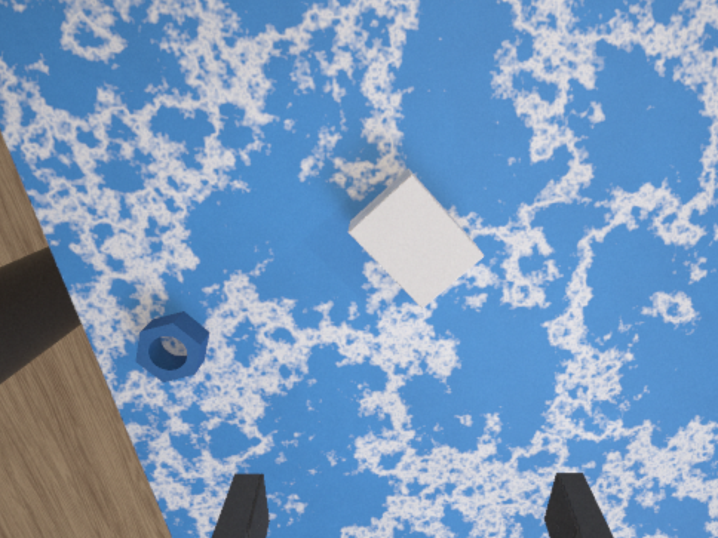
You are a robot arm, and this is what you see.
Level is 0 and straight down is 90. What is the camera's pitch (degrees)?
72°.
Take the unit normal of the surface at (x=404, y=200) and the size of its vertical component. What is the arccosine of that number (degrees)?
0°.
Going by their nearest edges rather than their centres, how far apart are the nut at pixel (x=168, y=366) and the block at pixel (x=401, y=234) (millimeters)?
104 mm.
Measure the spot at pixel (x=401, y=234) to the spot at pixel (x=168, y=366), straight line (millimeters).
151 mm.
